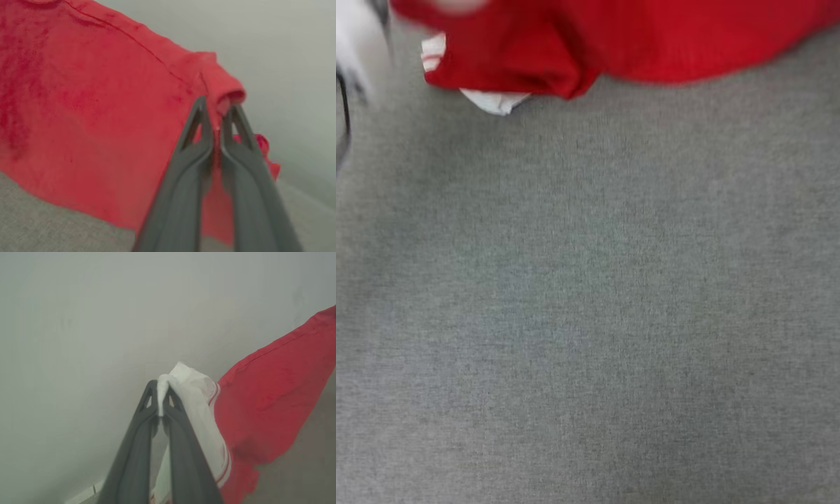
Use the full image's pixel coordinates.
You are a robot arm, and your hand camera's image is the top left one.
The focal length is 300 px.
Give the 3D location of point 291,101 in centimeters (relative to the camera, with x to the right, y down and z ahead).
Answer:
(17.7, -3.5, 41.3)

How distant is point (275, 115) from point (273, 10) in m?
0.17

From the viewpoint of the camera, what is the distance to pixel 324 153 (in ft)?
1.47

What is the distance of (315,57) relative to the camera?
34.6 cm

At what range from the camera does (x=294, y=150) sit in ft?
1.54

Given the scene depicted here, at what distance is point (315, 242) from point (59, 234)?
0.22 metres

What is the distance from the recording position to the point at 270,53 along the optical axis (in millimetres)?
377

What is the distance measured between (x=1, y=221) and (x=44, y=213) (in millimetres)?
29

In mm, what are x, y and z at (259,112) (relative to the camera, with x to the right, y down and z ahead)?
(142, -21, 458)

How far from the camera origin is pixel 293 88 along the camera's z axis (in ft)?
1.29

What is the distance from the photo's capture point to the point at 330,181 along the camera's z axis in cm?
45.8

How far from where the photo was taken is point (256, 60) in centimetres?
39.4

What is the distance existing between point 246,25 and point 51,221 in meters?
0.30

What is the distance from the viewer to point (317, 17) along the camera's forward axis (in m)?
0.31

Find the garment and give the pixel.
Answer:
(36,71)
